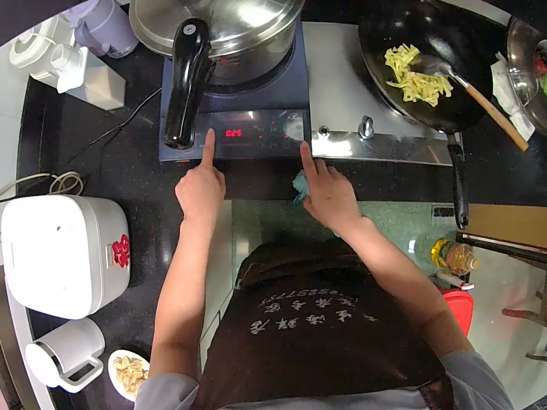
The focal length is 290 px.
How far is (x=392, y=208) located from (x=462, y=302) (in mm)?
641

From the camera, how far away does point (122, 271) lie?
0.600 metres

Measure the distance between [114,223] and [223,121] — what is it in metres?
0.344

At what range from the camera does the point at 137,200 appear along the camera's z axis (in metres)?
0.686

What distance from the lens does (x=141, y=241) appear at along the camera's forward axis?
68.2 centimetres

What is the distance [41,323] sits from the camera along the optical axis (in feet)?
1.976

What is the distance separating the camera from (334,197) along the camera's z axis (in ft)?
1.490

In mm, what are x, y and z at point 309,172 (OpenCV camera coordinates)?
(63, -56, 494)

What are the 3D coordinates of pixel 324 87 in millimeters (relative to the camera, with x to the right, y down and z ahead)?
(131, -289, 654)

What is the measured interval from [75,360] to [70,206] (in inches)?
17.74

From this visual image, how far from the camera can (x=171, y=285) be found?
0.411 meters

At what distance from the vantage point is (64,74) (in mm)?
466

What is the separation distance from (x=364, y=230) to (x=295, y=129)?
23.0 cm

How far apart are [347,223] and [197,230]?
23.7cm

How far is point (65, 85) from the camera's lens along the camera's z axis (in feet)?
1.560

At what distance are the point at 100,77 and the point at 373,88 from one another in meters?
0.695

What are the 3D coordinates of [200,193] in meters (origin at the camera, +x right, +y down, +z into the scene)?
(-0.119, -0.020, 0.457)

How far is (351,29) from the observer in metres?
0.631
